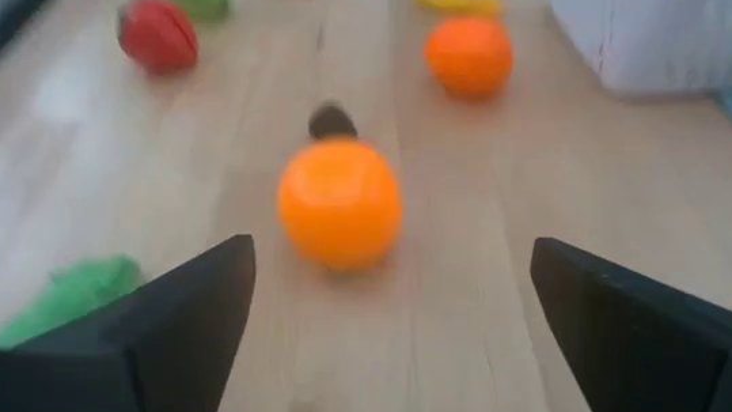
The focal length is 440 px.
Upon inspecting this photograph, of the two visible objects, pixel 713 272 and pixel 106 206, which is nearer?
pixel 713 272

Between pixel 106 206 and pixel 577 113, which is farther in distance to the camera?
pixel 577 113

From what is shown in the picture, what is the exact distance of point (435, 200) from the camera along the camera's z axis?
223mm

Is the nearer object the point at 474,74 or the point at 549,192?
the point at 549,192

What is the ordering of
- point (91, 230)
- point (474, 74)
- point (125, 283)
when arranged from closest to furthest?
1. point (125, 283)
2. point (91, 230)
3. point (474, 74)

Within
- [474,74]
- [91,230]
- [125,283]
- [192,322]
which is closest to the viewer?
[192,322]

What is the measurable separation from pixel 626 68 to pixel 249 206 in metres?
0.226

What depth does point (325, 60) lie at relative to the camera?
29.6cm

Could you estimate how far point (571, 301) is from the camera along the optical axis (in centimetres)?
9.3

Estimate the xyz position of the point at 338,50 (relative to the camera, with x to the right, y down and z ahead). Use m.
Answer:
(-0.019, -0.108, 0.302)

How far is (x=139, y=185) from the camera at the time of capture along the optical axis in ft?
0.757

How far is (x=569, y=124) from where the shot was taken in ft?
0.835

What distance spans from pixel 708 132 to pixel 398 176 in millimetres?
178

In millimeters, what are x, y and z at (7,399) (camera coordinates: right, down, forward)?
(-32, 17, 39)

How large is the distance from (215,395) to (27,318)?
0.391 ft

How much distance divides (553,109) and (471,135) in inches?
2.21

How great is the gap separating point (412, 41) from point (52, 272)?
9.97 inches

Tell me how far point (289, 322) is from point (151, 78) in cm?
20.2

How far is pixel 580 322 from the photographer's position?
0.091m

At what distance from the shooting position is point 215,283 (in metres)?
0.081

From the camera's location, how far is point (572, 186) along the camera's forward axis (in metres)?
0.228

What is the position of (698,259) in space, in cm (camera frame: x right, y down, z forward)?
(15.0, 2.4, 20.1)

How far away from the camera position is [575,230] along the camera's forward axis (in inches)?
8.33
